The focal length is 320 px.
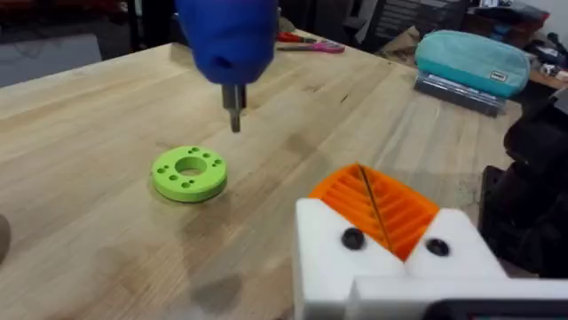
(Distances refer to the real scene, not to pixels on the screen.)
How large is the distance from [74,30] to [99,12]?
0.156 m

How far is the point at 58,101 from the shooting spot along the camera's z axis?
19.58 inches

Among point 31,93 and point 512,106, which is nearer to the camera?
point 31,93

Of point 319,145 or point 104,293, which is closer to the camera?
point 104,293

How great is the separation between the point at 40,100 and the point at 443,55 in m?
0.795

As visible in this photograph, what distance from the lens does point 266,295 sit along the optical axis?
0.989 feet

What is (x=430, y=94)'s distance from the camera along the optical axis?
2.469 ft

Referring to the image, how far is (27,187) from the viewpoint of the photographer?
1.171 feet

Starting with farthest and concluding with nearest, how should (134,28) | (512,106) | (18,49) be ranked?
(134,28)
(18,49)
(512,106)

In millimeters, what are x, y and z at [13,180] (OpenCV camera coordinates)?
(-300, 19, 362)

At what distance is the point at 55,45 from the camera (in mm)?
1305

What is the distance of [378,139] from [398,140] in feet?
0.124

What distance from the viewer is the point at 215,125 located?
0.512 m

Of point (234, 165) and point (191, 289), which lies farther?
point (234, 165)

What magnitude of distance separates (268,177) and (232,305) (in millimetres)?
183

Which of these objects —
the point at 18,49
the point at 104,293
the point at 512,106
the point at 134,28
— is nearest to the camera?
the point at 104,293

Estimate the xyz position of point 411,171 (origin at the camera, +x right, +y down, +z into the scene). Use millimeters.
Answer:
(201, 12, 500)

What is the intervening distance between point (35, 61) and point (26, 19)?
154 millimetres

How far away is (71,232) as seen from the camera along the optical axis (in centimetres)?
32.1

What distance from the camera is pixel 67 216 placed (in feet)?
1.101

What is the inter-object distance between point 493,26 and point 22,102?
199.9 centimetres

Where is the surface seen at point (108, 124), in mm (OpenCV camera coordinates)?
(-252, -57, 472)

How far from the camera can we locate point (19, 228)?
31.6cm
